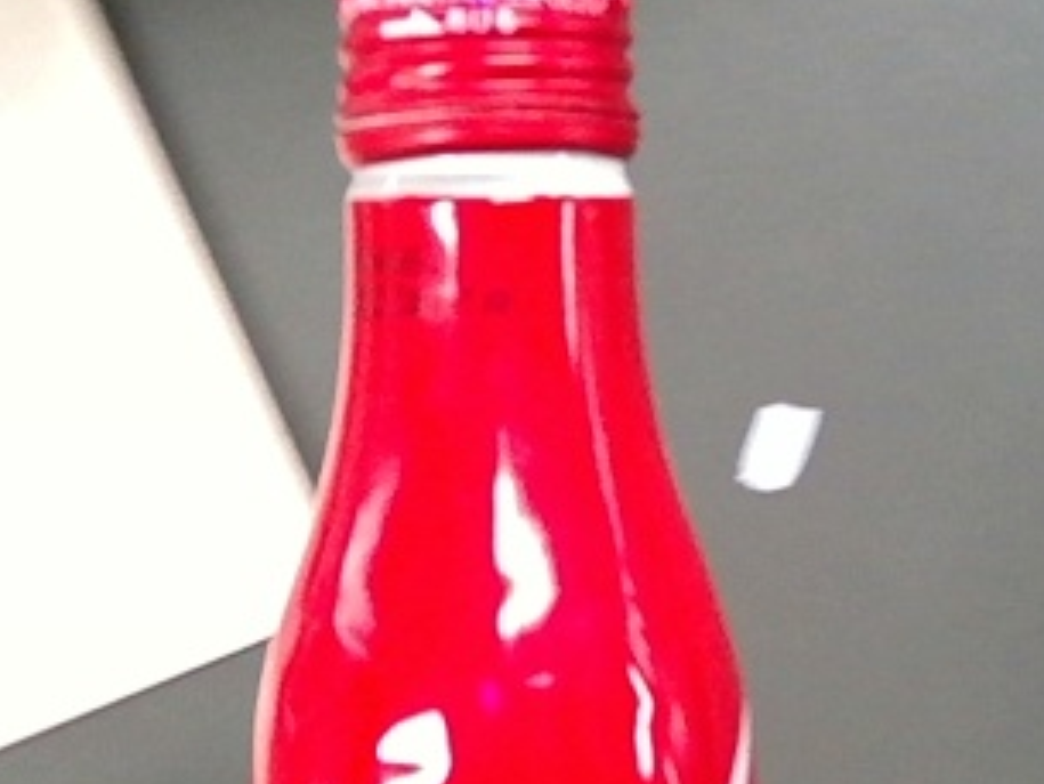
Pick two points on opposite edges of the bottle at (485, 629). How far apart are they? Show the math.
Real size ≈ 4.2 cm
Opposite edges: (282, 629), (723, 629)
Apparent size = 723 - 282 = 441 px
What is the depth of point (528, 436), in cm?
11.6
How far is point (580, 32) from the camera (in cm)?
11.5
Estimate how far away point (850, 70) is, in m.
0.459
